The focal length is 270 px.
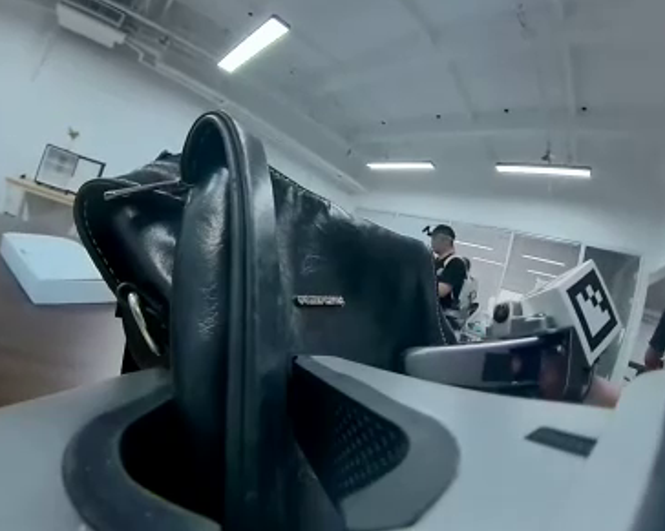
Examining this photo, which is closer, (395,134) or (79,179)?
(79,179)

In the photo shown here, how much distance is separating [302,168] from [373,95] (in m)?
1.897

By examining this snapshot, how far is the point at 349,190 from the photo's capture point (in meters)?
6.177

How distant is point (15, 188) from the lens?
190.9cm

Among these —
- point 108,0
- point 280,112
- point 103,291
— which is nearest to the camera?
point 103,291

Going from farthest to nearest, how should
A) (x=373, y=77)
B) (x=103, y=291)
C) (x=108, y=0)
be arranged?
(x=373, y=77)
(x=108, y=0)
(x=103, y=291)

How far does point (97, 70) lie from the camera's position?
2235 mm

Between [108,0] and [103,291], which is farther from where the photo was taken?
[108,0]

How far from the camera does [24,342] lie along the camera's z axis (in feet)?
0.862

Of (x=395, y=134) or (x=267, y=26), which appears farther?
(x=395, y=134)

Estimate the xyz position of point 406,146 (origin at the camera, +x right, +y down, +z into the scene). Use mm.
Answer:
(1519, -2249, 5171)

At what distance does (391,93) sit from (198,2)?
9.936 ft

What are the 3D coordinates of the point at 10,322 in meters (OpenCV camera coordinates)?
(-0.529, 0.127, 0.269)

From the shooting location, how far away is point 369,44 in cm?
284.1

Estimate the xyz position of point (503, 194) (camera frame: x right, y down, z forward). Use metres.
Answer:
(3.001, -1.123, 4.572)

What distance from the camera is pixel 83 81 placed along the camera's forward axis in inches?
84.43

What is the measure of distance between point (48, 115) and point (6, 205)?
52.73 inches

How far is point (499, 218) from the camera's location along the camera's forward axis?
4.587 m

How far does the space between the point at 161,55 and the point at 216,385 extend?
13.511ft

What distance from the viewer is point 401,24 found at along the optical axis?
7.989 ft

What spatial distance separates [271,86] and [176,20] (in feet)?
6.338

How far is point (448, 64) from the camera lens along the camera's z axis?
115.23 inches

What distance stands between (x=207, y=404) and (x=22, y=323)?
0.527 metres
